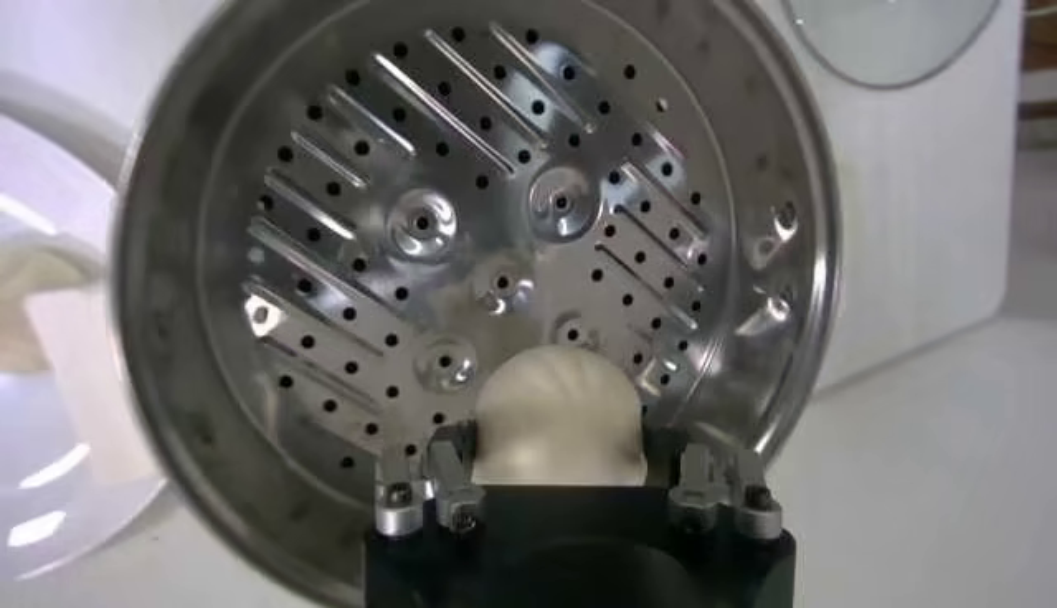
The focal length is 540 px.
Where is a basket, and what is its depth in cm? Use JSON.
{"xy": [479, 247], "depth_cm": 28.0}
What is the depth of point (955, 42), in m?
0.523
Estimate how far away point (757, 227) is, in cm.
30.0
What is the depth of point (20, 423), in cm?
35.9
